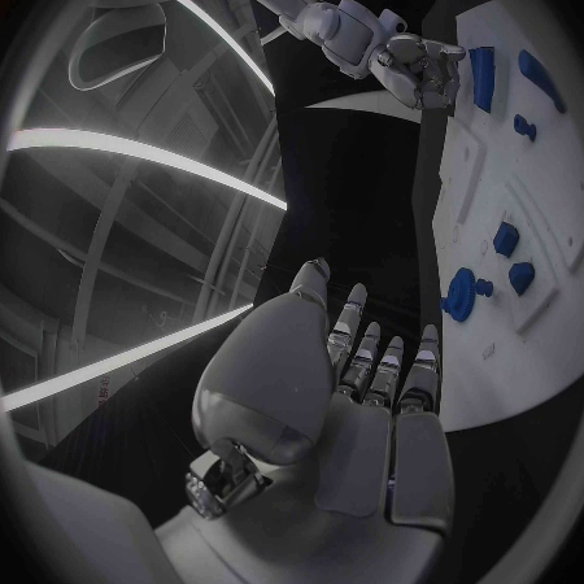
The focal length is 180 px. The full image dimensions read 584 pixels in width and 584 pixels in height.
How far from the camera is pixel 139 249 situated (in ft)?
4.698

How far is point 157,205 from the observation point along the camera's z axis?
148.2 centimetres

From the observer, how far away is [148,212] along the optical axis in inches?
55.61

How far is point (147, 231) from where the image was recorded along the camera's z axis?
1449 millimetres

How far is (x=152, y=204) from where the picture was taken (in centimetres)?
142.8
